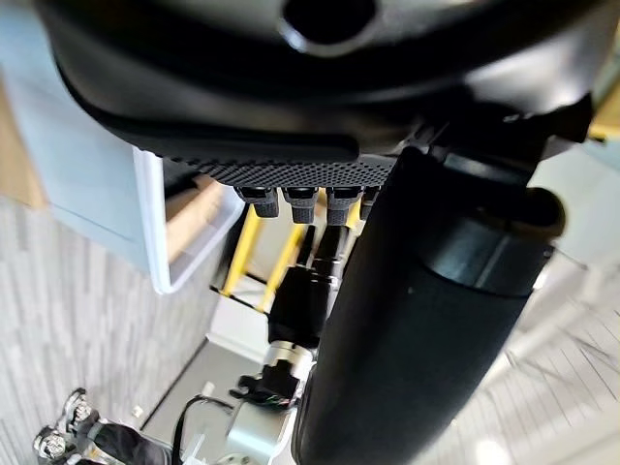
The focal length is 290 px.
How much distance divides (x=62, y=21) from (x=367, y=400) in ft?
0.29

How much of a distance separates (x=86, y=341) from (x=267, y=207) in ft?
5.33

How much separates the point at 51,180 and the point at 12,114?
132 millimetres

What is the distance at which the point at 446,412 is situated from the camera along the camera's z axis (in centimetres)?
6.7

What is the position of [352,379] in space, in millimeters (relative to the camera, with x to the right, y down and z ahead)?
(7, 32, 71)

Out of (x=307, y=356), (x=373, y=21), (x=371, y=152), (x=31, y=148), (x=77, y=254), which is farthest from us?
(x=77, y=254)

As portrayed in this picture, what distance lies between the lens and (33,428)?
1.20m

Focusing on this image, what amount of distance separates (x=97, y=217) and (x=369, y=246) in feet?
2.42

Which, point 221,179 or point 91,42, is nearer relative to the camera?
point 91,42

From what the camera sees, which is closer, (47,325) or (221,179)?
(221,179)

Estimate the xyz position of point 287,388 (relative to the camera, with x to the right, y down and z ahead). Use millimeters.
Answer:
(-32, 125, 258)

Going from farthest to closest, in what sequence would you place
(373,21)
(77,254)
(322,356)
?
(77,254), (322,356), (373,21)

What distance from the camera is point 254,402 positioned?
0.26 m

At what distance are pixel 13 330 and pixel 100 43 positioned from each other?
1.32 metres

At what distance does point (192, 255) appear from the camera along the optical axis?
0.81 m

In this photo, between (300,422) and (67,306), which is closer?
(300,422)

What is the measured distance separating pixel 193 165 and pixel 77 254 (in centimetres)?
127.0

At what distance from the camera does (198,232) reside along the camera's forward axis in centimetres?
86.5

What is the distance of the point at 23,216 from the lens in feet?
2.60

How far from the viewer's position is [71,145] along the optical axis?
0.49 metres

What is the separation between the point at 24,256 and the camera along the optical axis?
2.771 ft

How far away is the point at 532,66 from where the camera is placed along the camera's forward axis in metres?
0.04

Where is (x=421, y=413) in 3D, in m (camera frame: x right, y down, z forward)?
(0.022, 0.038, 0.068)
